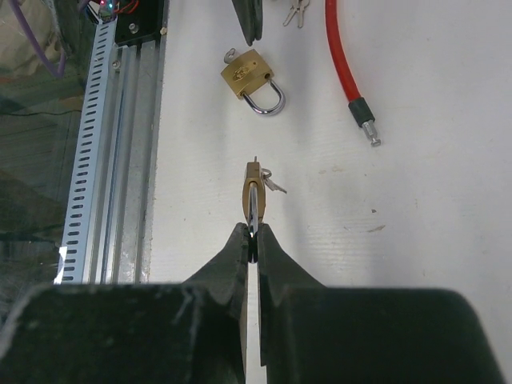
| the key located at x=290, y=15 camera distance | 14 in |
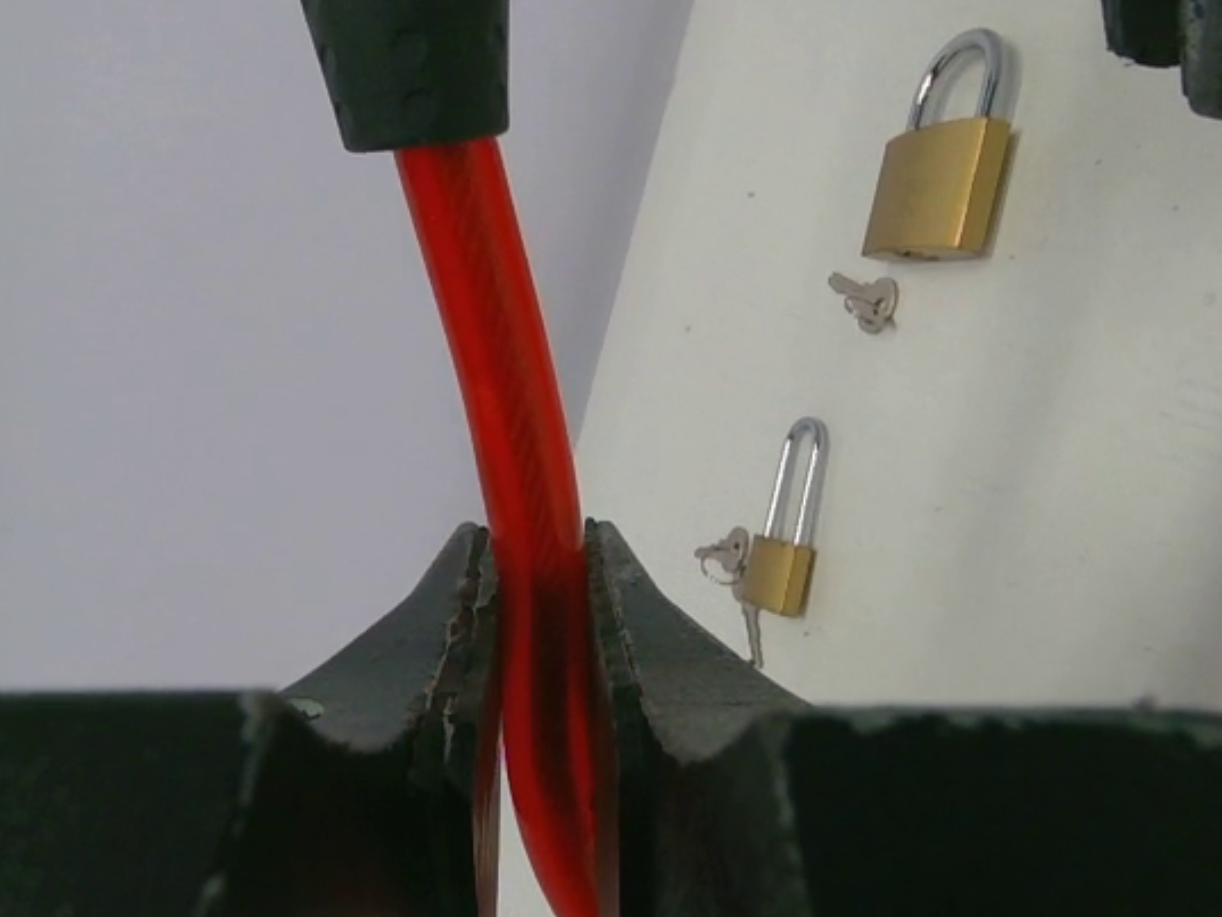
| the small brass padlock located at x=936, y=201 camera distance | 11 in |
